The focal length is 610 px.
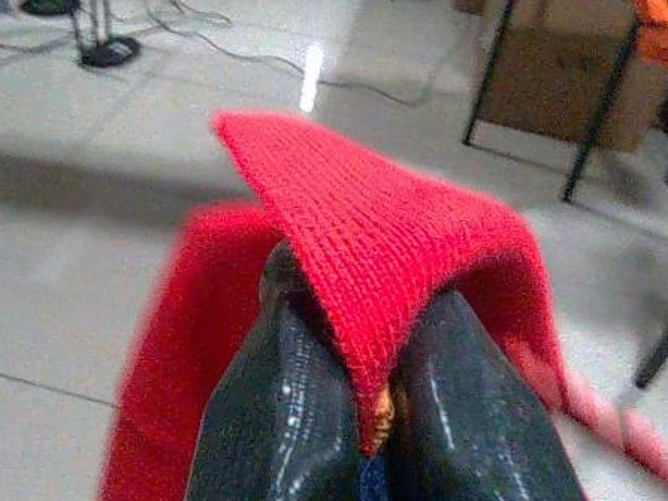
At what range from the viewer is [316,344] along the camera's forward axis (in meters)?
0.064

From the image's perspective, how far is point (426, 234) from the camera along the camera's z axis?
7.1cm

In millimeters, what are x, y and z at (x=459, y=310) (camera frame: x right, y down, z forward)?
(14, 7, 70)

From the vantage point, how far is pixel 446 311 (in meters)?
0.070

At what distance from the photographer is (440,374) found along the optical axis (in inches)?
2.46

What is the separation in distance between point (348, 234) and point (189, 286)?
0.162ft

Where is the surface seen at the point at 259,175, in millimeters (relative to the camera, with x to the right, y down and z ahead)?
(-10, -10, 81)

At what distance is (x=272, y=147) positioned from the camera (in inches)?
3.48

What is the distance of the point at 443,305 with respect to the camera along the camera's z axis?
0.071 meters

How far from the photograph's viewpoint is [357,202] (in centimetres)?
7.4

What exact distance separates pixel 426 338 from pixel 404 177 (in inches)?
1.05

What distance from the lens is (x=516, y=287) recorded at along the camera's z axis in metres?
0.093

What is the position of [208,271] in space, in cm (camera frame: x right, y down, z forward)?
(-2.3, 0.4, 10.8)

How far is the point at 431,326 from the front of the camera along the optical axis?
6.8 centimetres

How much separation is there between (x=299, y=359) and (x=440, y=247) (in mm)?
22

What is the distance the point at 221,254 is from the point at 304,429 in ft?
0.179
